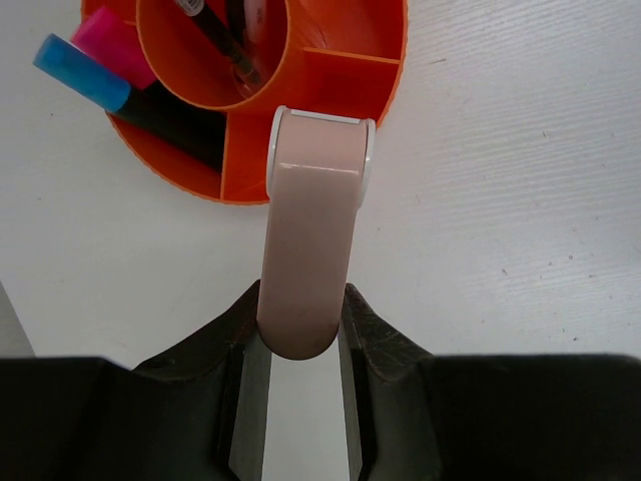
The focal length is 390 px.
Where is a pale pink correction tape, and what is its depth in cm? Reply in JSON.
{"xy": [318, 152], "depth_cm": 9.3}
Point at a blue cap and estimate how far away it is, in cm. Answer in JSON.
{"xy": [58, 59], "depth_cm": 15.8}
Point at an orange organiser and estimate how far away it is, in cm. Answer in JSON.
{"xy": [333, 52], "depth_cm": 16.7}
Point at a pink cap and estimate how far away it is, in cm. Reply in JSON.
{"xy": [103, 35], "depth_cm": 17.0}
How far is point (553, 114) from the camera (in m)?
0.242
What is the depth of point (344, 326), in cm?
10.3
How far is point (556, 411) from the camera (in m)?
0.031
